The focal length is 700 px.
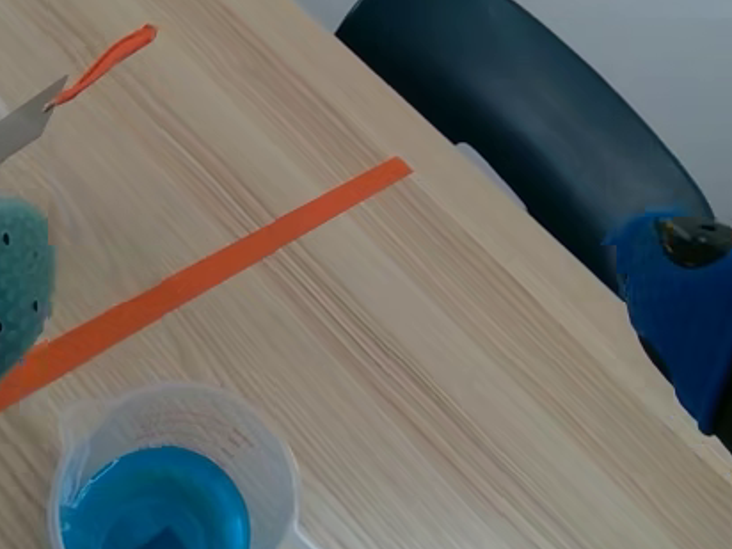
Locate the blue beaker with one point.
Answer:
(167, 528)

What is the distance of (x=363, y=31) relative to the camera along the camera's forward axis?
0.696 m

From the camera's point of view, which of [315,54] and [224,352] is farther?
[315,54]

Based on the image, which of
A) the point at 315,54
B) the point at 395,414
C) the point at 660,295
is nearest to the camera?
the point at 660,295

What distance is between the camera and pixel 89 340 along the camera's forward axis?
1.276ft

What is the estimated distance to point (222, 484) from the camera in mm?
338

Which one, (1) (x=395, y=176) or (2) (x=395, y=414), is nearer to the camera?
(2) (x=395, y=414)

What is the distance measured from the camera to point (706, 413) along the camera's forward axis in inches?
3.77

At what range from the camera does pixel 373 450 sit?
41.6cm

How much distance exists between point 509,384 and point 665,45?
1.096m

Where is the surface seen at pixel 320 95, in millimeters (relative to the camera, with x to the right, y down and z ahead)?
(-38, -152, 580)

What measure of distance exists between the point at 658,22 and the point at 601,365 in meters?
1.001

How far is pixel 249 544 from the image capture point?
330 mm

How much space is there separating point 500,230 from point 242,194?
0.213 m

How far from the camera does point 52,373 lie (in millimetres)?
371

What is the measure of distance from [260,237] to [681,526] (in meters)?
0.343

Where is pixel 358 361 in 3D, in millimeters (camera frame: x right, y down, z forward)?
(-5, 54, 446)

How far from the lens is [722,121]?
1444mm
